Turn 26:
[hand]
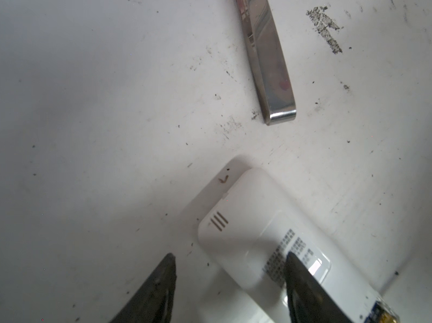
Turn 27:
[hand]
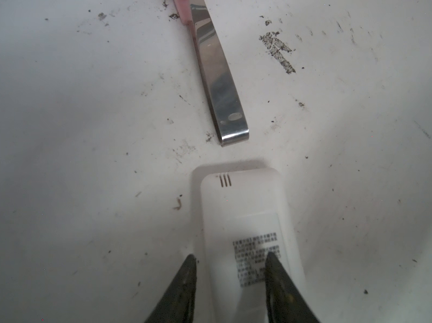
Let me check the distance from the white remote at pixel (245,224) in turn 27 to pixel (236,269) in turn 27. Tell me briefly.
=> 22 millimetres
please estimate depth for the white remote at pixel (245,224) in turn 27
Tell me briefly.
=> Estimated at 101 millimetres.
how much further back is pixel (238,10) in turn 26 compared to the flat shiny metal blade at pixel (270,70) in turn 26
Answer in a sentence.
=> Pixel (238,10) in turn 26 sits 25 millimetres further back.
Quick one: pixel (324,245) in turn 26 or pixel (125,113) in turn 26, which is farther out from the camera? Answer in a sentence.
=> Pixel (125,113) in turn 26 is farther.
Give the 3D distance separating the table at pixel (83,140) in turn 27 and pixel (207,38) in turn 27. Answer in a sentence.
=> That's roughly 104 millimetres.
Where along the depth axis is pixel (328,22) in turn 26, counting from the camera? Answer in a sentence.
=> I'd say 153 millimetres.
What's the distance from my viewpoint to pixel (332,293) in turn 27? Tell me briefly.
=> About 112 millimetres from the camera.
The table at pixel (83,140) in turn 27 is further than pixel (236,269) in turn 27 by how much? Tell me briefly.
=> by 25 millimetres
